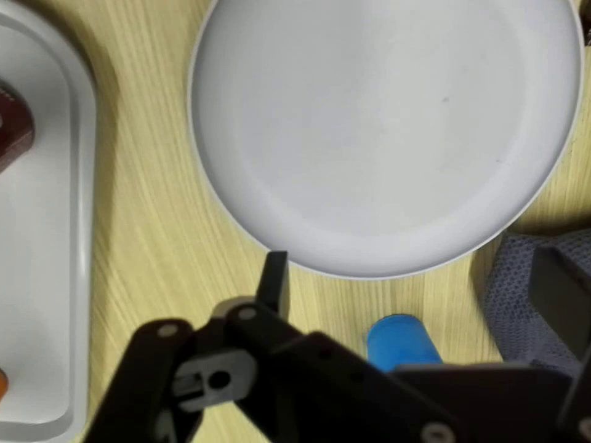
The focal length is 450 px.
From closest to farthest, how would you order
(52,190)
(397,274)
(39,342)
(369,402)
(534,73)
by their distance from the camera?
1. (369,402)
2. (534,73)
3. (52,190)
4. (397,274)
5. (39,342)

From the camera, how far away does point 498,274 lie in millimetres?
350

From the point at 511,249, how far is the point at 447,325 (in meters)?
0.12

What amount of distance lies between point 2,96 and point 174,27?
0.11 meters

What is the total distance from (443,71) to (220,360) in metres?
0.26

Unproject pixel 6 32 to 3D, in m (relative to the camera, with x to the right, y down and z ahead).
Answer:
(-0.171, -0.112, 0.278)

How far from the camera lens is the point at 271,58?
28.8 cm

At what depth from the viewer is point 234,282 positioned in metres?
0.39

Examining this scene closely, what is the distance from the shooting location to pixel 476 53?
0.950ft

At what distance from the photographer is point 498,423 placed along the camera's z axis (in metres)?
0.08

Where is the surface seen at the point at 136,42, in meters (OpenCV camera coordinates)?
(-0.098, -0.112, 0.286)

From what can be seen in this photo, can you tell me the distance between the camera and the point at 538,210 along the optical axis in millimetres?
358

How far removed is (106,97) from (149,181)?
0.06 m

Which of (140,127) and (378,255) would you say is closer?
(140,127)

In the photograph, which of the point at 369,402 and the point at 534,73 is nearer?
the point at 369,402

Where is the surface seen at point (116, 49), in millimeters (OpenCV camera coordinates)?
(-111, -108, 288)

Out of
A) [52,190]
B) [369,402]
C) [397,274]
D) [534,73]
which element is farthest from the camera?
[397,274]

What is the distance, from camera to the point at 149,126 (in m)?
0.31

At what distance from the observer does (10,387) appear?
0.43 metres

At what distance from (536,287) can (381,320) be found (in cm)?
27.0

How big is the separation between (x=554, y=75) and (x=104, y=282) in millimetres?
374

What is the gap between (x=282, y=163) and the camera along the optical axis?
32.6 cm

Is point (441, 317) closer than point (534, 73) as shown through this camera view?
No
